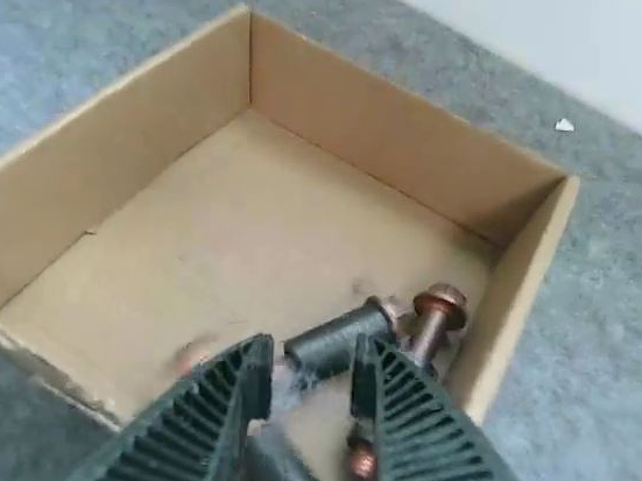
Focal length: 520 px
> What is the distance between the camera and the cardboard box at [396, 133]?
Roughly 0.215 m from the viewpoint.
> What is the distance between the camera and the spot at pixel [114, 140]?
Roughly 0.183 m from the viewpoint.
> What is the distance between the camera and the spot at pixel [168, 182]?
Roughly 0.219 m from the viewpoint.
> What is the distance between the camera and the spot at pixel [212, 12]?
Roughly 0.300 m from the viewpoint.
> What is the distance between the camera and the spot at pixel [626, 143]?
Roughly 0.286 m from the viewpoint.
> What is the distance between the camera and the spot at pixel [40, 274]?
Roughly 0.186 m from the viewpoint.
